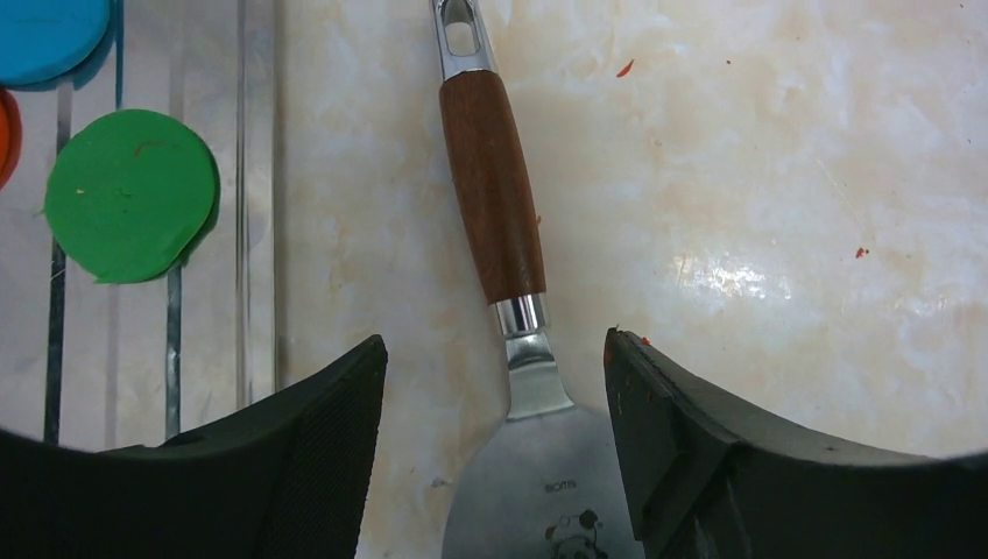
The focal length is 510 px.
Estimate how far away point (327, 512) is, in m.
0.093
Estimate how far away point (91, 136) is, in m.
0.185
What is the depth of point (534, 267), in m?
0.163
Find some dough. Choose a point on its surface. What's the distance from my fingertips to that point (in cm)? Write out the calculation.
Where the fingertips would meet: pixel (502, 345), depth ≈ 14.9 cm
Dough: pixel (132, 181), depth ≈ 18.3 cm
Forward = object depth − fingertip depth = 18.3 − 14.9 = 3.4 cm
Right of the fingertips ≈ -13.6 cm
Down from the fingertips ≈ -5.6 cm
Total distance = √(forward² + right² + down²) = √(3.4² + (-13.6)² + (-5.6)²) = 15.1 cm
